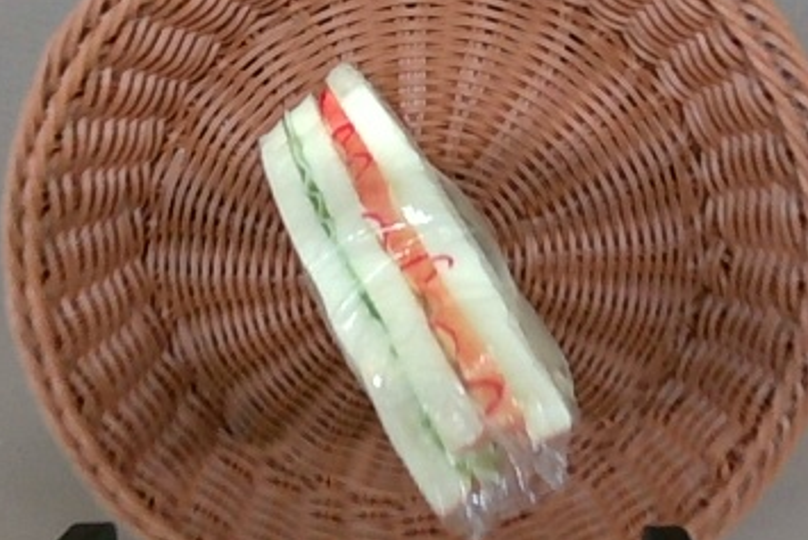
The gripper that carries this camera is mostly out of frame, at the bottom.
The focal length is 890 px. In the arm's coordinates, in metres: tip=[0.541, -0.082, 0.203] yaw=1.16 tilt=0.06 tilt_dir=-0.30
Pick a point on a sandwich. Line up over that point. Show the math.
Sandwich: at (413, 295)
Where the gripper would land: (406, 365)
Gap right in the image ≈ 0.001 m
Gap up in the image ≈ 0.017 m
Image right, in the arm's axes = (cos(yaw), sin(yaw)) = (cos(1.16), sin(1.16)) = (0.399, 0.917)
Image up, in the arm's axes = (-sin(yaw), cos(yaw)) = (-0.917, 0.399)
Move = gap right × image right + gap up × image up = 0.001 × (0.399, 0.917) + 0.017 × (-0.917, 0.399) = (-0.015, 0.008) m
New position = tip + move = (0.541, -0.082) + (-0.015, 0.008) = (0.526, -0.074) m
Distance to move = √((-0.015)² + 0.008²) = 0.017 m
Lined up to begin with (within 0.02 m)? 0.017 < 0.02, so yes
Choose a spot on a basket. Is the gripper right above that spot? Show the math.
Basket: at (174, 381)
Where the gripper would land: (406, 365)
Gap right in the image ≈ -0.099 m
Gap up in the image ≈ -0.040 m
Image right, in the arm's axes = (cos(yaw), sin(yaw)) = (cos(1.16), sin(1.16)) = (0.399, 0.917)
Image up, in the arm's axes = (-sin(yaw), cos(yaw)) = (-0.917, 0.399)
Move = gap right × image right + gap up × image up = -0.099 × (0.399, 0.917) + (-0.040) × (-0.917, 0.399) = (-0.003, -0.107) m
New position = tip + move = (0.541, -0.082) + (-0.003, -0.107) = (0.538, -0.189) m
Distance to move = √((-0.003)² + (-0.107)²) = 0.107 m
Lined up (within 0.02 m)? 0.107 ≥ 0.02, so no
